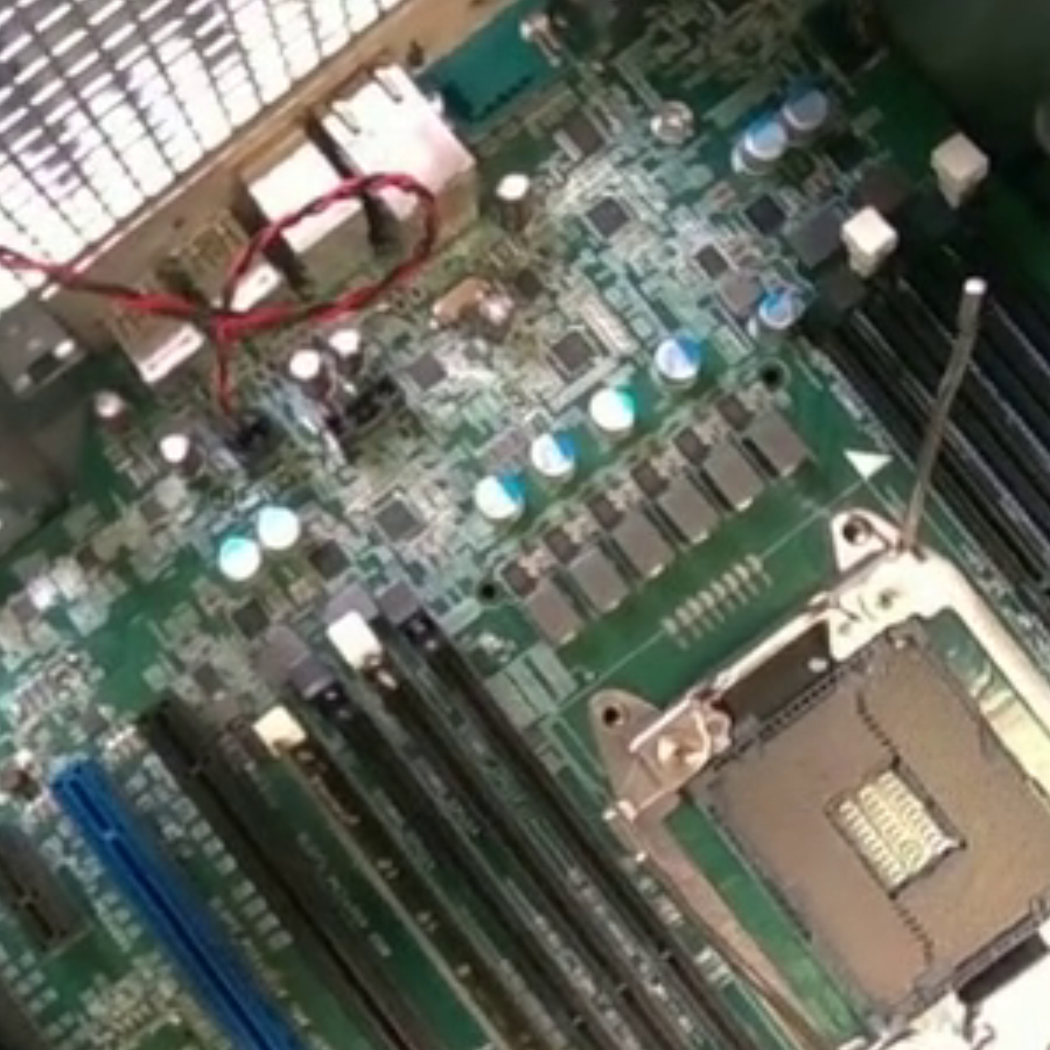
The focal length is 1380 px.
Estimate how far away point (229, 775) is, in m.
0.26
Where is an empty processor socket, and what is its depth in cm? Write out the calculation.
Pixel: (904, 831)
Edge pixels: (798, 701), (995, 956)
Span in the image = √((995 - 798)² + (956 - 701)²) = 322 px
Physical span ≈ 5.8 cm
Depth = focal length · physical span / span in the image = 1380 · 5.8 / 322 = 24.9 cm
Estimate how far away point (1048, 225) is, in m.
0.25
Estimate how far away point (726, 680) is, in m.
0.25
